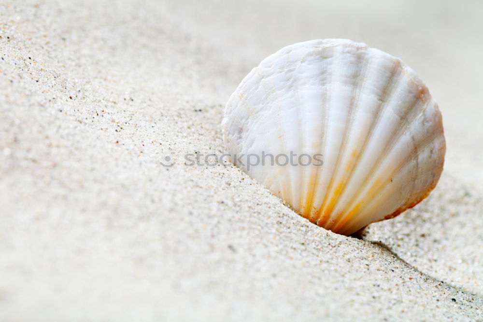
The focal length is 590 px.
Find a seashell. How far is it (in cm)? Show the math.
Location: (337, 130)
Endpoints: (231, 97), (442, 168)
Apparent size = sqrt((442 - 231)^2 + (168 - 97)^2) = 223 px
True size: about 4.3 cm
Depth = focal length * true size / apparent size = 590 * 4.3 / 223 = 11.4 cm
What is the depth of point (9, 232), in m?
0.08
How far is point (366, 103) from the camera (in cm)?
11.2
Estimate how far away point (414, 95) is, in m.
0.11
